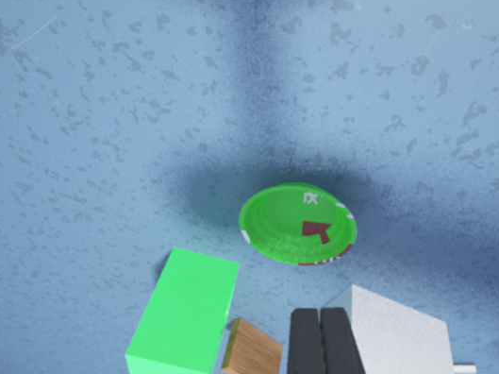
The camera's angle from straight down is 44°.
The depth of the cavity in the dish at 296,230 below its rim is 1.3 centimeters.
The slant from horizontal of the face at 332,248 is 56°.
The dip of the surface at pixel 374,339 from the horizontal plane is 90°.
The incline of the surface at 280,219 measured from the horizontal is 0°.
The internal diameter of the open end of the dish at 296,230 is 5.7 centimeters.
